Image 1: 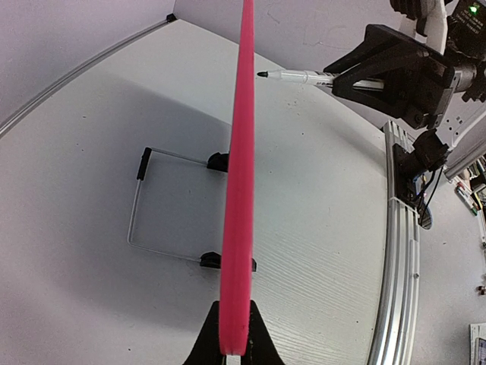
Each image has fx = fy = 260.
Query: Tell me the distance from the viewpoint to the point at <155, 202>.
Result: 13.8 inches
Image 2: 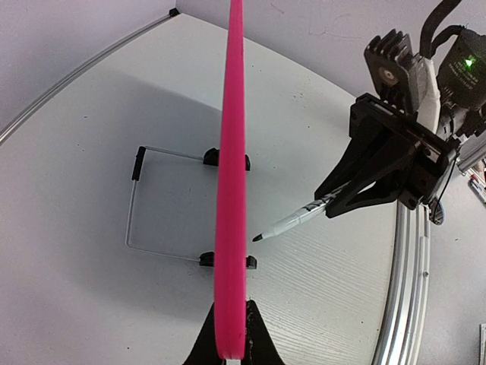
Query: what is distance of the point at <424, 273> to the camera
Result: 15.3 inches
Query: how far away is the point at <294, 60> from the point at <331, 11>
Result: 7.4 inches
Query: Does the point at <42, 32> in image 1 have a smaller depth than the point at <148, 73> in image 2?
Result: yep
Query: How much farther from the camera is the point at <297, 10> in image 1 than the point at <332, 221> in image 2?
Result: 6.3 inches
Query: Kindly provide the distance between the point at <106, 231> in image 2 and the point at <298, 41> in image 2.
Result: 25.5 inches
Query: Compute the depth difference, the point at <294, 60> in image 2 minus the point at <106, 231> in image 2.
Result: 14.7 inches
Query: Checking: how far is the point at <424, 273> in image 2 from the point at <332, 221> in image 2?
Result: 9.3 inches
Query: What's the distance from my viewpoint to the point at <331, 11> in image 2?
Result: 20.8 inches
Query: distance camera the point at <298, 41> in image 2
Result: 24.8 inches
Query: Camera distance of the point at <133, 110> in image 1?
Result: 16.7 inches
